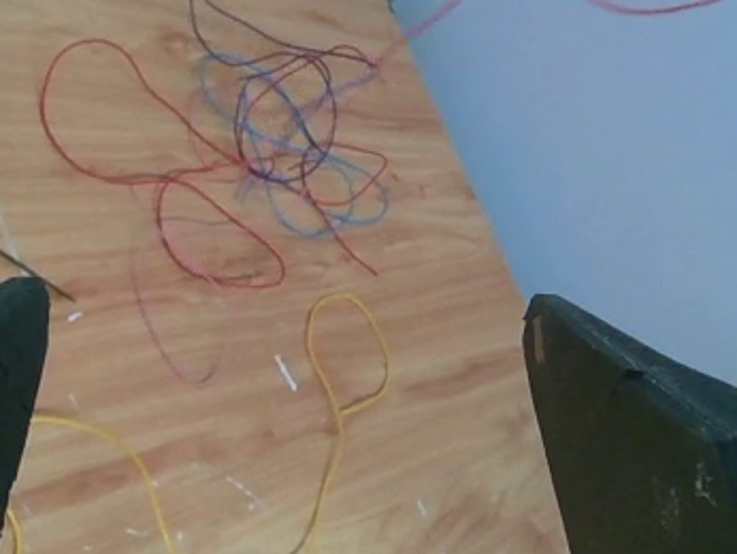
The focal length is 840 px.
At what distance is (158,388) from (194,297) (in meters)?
0.071

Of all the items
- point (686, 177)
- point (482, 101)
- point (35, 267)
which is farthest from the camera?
point (482, 101)

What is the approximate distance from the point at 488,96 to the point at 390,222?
0.952 ft

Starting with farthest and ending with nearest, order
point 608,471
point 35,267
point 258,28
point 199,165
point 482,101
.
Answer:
point 482,101 → point 258,28 → point 199,165 → point 35,267 → point 608,471

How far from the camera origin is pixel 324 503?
0.530m

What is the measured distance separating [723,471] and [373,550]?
1.601 feet

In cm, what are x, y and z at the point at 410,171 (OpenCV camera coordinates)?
(3.8, -10.1, 79.6)

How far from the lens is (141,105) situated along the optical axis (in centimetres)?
54.6

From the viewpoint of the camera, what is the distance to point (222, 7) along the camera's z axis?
0.667 m

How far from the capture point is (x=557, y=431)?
135mm

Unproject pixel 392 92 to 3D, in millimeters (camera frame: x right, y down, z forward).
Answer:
(24, -187, 836)

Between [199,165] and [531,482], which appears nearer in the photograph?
[199,165]

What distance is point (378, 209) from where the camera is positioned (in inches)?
28.38

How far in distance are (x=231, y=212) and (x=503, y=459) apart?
31.3 centimetres

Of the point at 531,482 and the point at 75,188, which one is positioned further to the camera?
the point at 531,482

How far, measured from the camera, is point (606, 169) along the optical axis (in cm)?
87.8

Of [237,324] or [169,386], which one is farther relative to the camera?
[237,324]

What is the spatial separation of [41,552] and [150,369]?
0.388 ft

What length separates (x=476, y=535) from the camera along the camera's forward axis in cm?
63.8

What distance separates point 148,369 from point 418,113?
0.483 metres

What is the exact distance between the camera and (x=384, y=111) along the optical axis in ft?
2.644

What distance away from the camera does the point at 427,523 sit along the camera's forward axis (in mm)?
600

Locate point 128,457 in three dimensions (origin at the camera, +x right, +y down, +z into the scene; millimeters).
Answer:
(-126, 94, 434)
